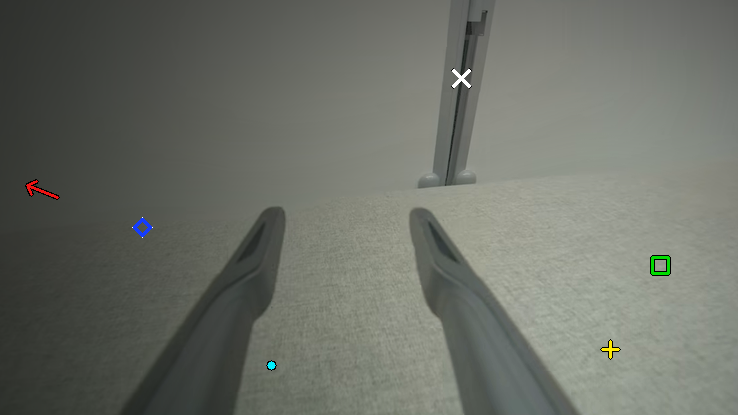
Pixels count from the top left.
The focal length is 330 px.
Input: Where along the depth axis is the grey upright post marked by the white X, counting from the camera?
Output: Around 21.6 inches.
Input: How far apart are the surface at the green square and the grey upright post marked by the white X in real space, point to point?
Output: Around 17.4 inches.
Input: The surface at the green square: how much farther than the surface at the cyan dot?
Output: Around 2.1 inches.
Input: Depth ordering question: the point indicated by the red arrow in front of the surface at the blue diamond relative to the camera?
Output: No.
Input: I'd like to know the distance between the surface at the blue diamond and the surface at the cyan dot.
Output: Around 7.1 inches.
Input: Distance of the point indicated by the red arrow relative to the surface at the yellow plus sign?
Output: Around 29.7 inches.
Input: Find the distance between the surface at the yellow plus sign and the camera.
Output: Around 5.5 inches.
